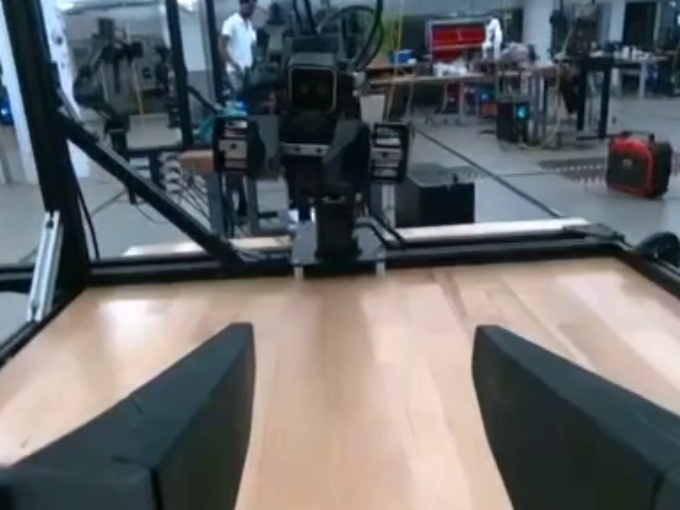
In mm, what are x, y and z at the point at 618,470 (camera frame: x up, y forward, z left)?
(-25, 67, -32)

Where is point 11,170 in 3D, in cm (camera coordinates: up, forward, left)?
(69.8, 468.0, 273.0)

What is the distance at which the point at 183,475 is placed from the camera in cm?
7.3

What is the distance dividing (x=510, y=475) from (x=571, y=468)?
0.062 feet

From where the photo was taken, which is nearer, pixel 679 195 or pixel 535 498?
pixel 535 498

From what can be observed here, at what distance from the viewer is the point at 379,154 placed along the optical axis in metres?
0.543

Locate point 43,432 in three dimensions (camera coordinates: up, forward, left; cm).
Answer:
(-14.4, 45.5, 24.1)

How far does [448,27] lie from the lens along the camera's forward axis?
486.9 cm

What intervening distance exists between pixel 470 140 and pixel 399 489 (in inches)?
204.28

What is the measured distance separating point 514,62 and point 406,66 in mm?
916

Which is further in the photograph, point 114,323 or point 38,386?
point 114,323

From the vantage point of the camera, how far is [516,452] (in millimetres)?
91

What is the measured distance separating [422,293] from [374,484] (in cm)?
34.3

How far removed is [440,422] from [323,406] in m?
0.095

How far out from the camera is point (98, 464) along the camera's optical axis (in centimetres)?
5.9

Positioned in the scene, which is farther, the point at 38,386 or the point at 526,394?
the point at 38,386

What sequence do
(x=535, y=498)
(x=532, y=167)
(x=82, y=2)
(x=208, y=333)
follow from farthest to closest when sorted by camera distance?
(x=532, y=167)
(x=82, y=2)
(x=208, y=333)
(x=535, y=498)

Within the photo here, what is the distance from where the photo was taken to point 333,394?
1.621 feet

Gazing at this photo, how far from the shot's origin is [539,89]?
5.042m

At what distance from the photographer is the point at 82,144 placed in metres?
0.699

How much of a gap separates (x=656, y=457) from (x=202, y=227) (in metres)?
0.747

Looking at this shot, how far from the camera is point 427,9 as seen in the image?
484.7 cm

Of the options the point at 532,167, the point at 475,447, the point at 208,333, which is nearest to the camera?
the point at 475,447
